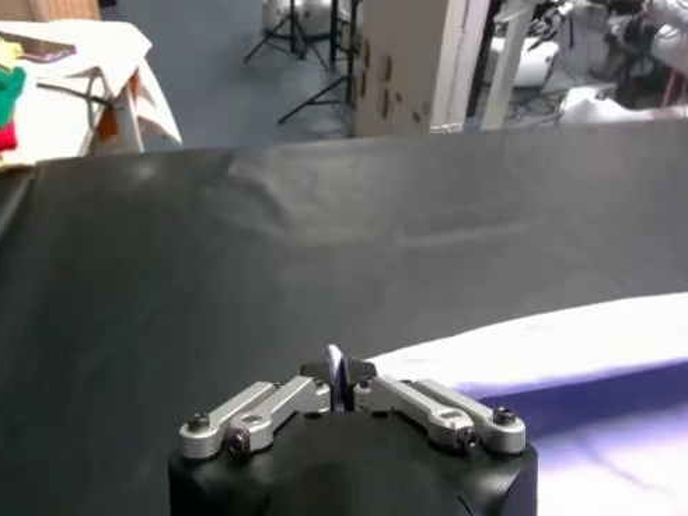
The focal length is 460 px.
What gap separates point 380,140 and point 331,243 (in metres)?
0.200

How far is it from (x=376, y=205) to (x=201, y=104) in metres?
2.328

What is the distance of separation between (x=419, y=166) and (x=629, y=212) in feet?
0.707

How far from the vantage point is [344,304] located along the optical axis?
35.8 cm

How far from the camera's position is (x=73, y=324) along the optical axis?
1.076 feet

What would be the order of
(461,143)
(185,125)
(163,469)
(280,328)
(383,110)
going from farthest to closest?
(185,125)
(383,110)
(461,143)
(280,328)
(163,469)

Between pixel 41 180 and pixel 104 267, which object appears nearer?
pixel 104 267

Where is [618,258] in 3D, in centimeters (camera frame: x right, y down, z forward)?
(24.3, 0.1, 42.0)

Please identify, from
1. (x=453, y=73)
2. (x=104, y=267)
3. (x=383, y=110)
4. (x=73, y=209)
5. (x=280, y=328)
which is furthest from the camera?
(x=383, y=110)

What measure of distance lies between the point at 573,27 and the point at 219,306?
4.352m

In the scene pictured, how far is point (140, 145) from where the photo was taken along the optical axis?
3.383 feet

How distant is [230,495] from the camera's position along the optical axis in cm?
13.6

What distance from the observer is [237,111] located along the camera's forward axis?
2.450 meters

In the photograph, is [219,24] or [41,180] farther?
[219,24]

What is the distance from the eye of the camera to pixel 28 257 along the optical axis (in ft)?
1.242

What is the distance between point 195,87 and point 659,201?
266.2 cm

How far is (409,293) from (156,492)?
22.4cm

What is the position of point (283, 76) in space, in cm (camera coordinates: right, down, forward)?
(-37.9, -112.8, 284.5)

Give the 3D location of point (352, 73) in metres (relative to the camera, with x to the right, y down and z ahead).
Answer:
(0.036, -0.876, 2.195)

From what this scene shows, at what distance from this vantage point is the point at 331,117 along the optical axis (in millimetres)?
2438

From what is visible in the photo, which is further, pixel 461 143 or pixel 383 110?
pixel 383 110

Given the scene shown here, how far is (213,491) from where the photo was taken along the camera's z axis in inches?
5.39

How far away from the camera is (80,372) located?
299 mm
